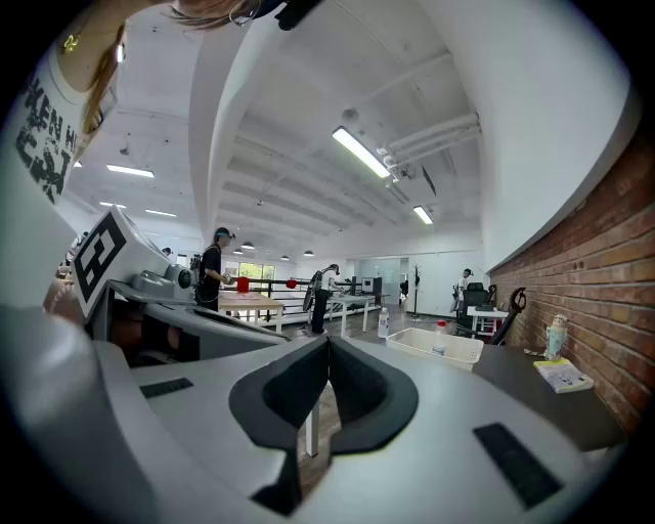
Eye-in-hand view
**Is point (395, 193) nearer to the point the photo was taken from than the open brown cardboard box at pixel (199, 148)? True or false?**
not in this picture

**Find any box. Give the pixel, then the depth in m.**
(434, 348), 0.48 m

